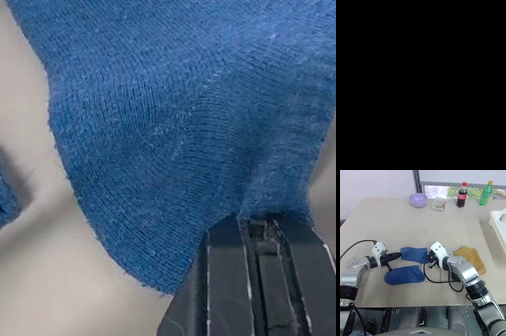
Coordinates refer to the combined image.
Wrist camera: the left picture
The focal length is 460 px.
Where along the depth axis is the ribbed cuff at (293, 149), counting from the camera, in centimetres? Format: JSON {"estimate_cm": 9.2}
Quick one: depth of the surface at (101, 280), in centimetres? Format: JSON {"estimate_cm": 10.6}
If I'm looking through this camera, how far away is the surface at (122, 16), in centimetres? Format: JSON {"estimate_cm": 12.1}
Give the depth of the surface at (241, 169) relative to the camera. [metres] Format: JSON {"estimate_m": 0.095}
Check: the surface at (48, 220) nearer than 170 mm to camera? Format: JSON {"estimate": true}
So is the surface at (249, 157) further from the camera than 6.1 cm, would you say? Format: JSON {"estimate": true}
